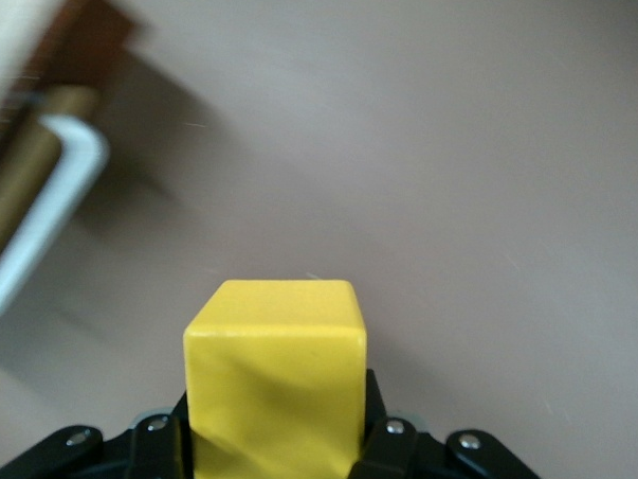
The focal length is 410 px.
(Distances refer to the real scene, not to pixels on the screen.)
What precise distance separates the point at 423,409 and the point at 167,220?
12.76 inches

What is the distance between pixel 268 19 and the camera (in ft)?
1.283

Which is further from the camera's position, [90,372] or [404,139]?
[90,372]

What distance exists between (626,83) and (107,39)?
0.447 m

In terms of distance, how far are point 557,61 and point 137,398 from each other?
1.765 ft

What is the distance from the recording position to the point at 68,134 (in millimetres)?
274

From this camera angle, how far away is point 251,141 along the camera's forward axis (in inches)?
15.84

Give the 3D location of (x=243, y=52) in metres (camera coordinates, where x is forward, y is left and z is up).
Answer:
(0.395, 0.073, 0.181)

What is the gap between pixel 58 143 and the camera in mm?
276

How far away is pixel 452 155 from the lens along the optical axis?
39.3 cm

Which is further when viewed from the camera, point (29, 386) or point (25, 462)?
point (29, 386)

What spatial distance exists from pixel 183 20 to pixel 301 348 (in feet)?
1.287

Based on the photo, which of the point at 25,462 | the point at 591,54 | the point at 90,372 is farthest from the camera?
the point at 90,372

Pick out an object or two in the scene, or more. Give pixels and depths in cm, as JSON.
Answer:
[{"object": "white bar handle", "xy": [39, 219], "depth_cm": 28.3}, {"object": "yellow block", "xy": [274, 383], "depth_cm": 11.6}]

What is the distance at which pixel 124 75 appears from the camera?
40.3 centimetres

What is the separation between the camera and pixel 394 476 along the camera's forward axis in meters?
0.089

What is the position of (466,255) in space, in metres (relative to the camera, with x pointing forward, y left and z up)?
(0.401, -0.144, -0.016)

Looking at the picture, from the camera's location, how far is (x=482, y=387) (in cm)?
41.1
